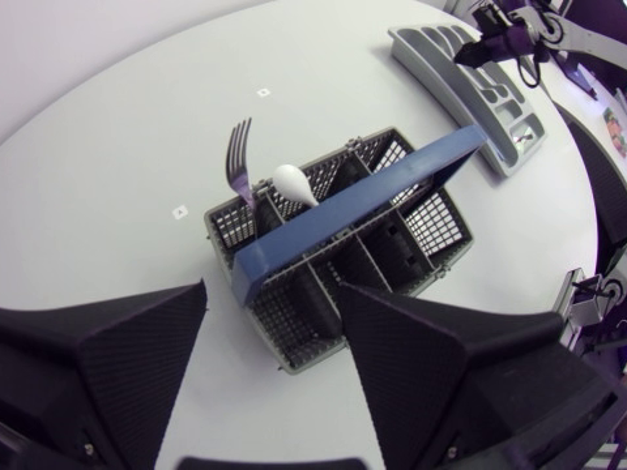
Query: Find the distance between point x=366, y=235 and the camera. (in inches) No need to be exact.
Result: 12 in.
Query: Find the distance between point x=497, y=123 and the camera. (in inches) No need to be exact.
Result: 18 in.
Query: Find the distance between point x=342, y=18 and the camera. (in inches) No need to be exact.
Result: 21 in.
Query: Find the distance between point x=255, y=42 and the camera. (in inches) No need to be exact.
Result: 19 in.
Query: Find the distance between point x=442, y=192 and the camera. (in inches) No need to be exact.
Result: 11 in.
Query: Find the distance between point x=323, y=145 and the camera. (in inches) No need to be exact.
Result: 16 in.
